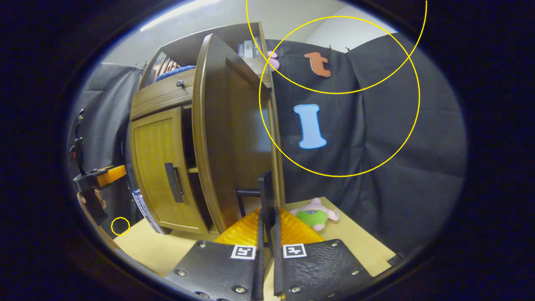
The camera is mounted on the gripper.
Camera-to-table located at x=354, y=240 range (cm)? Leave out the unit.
33.4
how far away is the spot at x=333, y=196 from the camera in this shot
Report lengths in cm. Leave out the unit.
84.9
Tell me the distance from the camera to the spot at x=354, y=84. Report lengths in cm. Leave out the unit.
76.7
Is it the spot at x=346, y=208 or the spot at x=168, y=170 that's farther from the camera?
spot at x=346, y=208
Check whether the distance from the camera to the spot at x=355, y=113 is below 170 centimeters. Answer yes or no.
Yes
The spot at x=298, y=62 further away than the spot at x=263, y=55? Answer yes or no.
Yes
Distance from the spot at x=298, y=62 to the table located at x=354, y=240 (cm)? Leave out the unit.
126.0
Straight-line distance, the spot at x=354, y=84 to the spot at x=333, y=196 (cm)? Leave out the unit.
100.8
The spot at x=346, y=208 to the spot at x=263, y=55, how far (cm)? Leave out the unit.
126.1
